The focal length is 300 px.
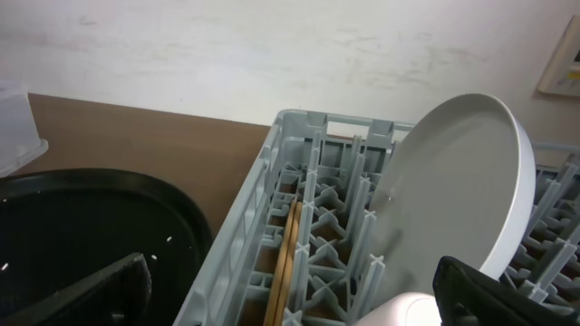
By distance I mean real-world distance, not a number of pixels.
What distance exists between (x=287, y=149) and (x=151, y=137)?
27.5 cm

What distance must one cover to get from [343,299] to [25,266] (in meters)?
0.31

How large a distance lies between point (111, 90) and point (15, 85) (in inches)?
9.81

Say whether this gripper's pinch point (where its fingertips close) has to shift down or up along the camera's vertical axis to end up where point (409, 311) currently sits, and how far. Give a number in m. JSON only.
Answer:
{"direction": "down", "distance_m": 0.029}

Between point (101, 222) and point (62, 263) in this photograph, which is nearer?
point (62, 263)

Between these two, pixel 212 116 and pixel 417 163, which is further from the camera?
pixel 212 116

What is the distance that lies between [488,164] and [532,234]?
0.25 meters

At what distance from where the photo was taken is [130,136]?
550 mm

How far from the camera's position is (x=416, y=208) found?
0.915 feet

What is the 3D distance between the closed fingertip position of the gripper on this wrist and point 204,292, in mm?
93

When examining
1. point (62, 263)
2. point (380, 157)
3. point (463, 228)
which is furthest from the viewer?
point (380, 157)

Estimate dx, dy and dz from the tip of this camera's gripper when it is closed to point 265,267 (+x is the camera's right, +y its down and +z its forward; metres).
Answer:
(-0.023, 0.073, 0.204)

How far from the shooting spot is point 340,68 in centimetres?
56.8

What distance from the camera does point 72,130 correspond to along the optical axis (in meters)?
0.55

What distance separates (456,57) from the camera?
530 millimetres

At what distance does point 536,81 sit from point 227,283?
0.64m

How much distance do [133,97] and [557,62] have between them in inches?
32.81

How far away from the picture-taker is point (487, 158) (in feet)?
0.71

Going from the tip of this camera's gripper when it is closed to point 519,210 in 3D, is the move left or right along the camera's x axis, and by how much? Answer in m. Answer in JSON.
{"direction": "right", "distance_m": 0.127}

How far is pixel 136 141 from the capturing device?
1.752 feet

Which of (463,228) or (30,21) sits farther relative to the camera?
(30,21)

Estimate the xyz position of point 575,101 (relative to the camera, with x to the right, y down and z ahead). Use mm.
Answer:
(529, -110, 535)

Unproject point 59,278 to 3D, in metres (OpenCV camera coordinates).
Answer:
(-0.216, 0.110, 0.275)

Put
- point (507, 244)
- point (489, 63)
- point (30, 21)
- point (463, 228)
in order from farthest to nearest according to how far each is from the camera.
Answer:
point (30, 21) → point (489, 63) → point (463, 228) → point (507, 244)

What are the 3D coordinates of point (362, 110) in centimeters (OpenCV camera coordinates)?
(15.3, -10.4, 60.1)

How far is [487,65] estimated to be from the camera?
529 millimetres

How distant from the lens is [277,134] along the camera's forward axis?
0.37 meters
